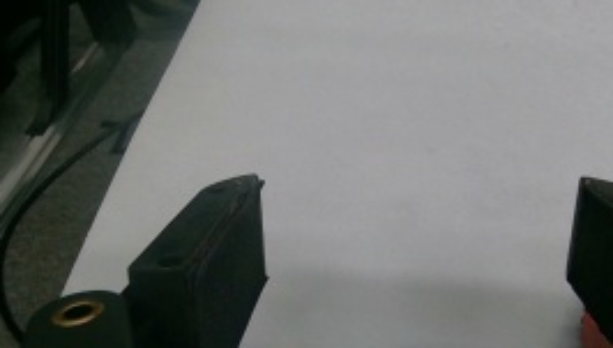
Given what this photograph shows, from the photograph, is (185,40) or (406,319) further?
(185,40)

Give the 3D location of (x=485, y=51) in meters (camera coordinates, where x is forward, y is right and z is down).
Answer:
(0.186, 0.069, -0.047)

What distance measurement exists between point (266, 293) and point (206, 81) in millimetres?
88

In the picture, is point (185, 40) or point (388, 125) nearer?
point (388, 125)

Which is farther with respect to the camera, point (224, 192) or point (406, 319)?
point (406, 319)

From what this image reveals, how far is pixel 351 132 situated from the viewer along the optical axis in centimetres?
16.2

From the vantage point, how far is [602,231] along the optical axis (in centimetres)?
7.2

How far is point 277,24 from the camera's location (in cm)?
20.6

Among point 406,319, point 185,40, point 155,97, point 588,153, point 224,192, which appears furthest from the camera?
point 185,40

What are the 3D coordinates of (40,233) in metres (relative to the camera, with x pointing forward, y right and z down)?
(0.954, -0.473, 0.108)

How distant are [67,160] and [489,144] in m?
1.024

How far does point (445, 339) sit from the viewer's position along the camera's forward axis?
0.375 ft

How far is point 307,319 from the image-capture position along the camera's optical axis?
12.1 cm

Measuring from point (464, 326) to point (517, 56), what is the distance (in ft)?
0.377

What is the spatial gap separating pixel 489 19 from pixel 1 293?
91.5 cm

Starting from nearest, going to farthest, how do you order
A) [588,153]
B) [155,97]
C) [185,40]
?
1. [588,153]
2. [155,97]
3. [185,40]

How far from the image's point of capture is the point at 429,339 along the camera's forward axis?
115 millimetres

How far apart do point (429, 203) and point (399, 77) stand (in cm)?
5.9

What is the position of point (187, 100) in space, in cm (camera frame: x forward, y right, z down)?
(17.8, -4.0, -2.5)

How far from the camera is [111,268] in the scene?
5.30 inches

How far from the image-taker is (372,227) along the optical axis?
13.7 centimetres

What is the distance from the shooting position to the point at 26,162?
105.1cm

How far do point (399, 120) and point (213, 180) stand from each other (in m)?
0.063
